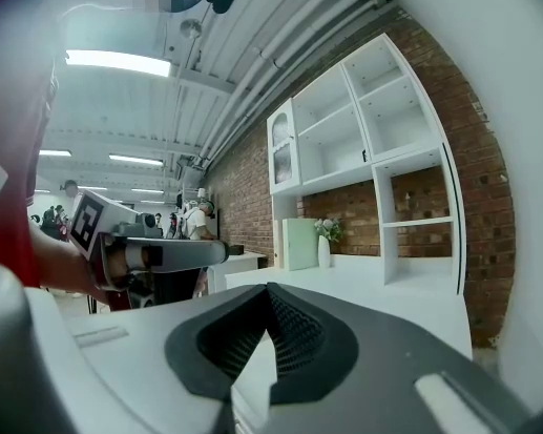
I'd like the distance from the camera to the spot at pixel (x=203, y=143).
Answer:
The camera is 3.206 m from the spot at pixel (x=203, y=143).
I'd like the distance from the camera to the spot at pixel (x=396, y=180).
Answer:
The camera is 0.725 m from the spot at pixel (x=396, y=180).
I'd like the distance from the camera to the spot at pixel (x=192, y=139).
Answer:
The camera is 3.001 m from the spot at pixel (x=192, y=139).
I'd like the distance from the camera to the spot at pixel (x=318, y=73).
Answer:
The camera is 1.094 m from the spot at pixel (x=318, y=73).
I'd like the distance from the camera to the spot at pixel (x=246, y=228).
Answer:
The camera is 2.130 m from the spot at pixel (x=246, y=228).
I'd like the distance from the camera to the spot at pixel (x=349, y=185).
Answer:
The camera is 0.962 m from the spot at pixel (x=349, y=185).
